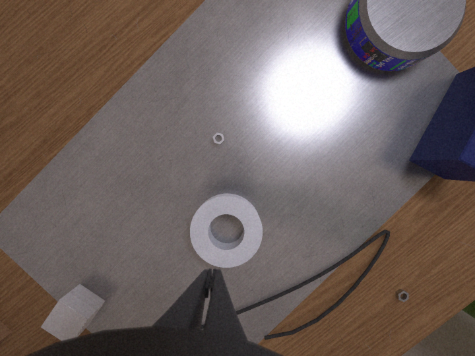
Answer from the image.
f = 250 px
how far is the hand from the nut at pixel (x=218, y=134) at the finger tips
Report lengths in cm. The nut at pixel (x=218, y=134) lies roughly 13.7 cm from the fingertips.
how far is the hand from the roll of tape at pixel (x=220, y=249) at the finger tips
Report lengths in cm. The roll of tape at pixel (x=220, y=249) lies roughly 10.0 cm from the fingertips.
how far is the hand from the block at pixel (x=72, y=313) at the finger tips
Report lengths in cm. The block at pixel (x=72, y=313) lies roughly 17.1 cm from the fingertips.
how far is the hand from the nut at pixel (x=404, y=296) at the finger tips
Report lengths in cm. The nut at pixel (x=404, y=296) lies roughly 22.2 cm from the fingertips.
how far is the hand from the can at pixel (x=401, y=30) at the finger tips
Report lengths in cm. The can at pixel (x=401, y=30) lies roughly 22.7 cm from the fingertips.
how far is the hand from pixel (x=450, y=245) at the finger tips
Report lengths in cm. Pixel (x=450, y=245) lies roughly 24.9 cm from the fingertips.
